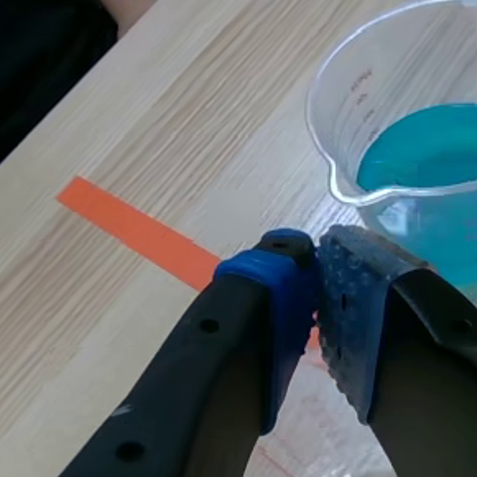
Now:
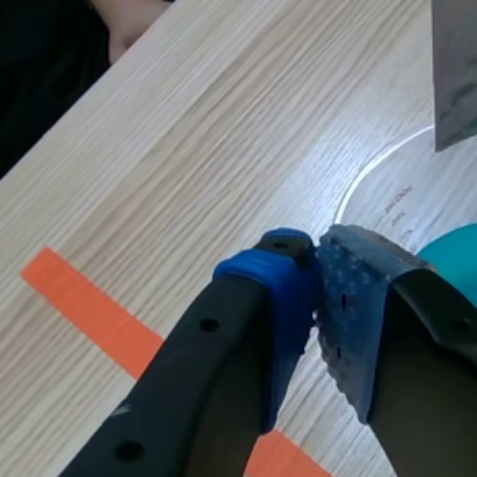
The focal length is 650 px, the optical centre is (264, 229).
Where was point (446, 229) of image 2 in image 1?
[402, 113]
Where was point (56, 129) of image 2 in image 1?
[80, 85]
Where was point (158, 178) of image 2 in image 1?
[170, 115]
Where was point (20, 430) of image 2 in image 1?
[62, 311]
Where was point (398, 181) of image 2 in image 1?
[360, 64]
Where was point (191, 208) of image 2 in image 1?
[199, 134]
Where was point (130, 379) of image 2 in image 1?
[153, 264]
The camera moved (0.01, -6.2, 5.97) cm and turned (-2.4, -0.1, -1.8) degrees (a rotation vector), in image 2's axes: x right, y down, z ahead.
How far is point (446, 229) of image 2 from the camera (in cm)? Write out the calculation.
Match in image 1: (402, 113)
Lens distortion: small
Without the rotation = (402, 113) rotated by (2.4, 0.1, 1.8) degrees = (408, 89)
Shift in y = 89 - 229 = -140 px
Pixels from centre = 89 - 229 = -140 px
Depth = (focal length * move down - pixels from centre * move ahead) / shift = (650 * (-6.2) - (-140) * 5.97) / (-140) = (-4030 - (-835.8)) / (-140) = -3194.2 / (-140) = 22.8 cm
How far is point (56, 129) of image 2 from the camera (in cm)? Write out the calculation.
Match in image 1: (80, 85)
Lens distortion: small
Without the rotation = (80, 85) rotated by (2.4, 0.1, 1.8) degrees = (84, 50)
Shift in y = 50 - 129 = -79 px
Pixels from centre = 50 - 229 = -179 px
Depth = (focal length * move down - pixels from centre * move ahead) / shift = (650 * (-6.2) - (-179) * 5.97) / (-79) = (-4030 - (-1068.63)) / (-79) = -2961.37 / (-79) = 37.5 cm
